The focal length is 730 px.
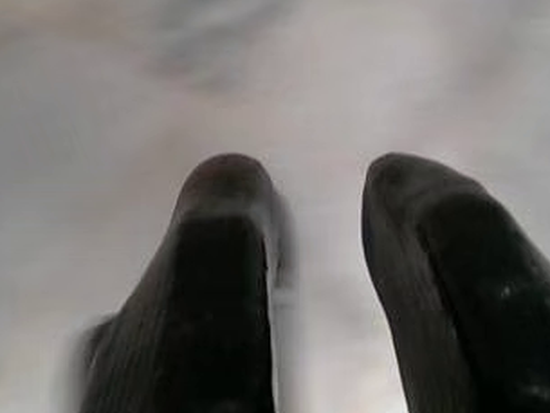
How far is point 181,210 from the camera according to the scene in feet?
0.28

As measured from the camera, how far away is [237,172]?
90 mm

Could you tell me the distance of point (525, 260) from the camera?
70 millimetres

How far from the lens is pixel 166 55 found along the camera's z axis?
668 millimetres
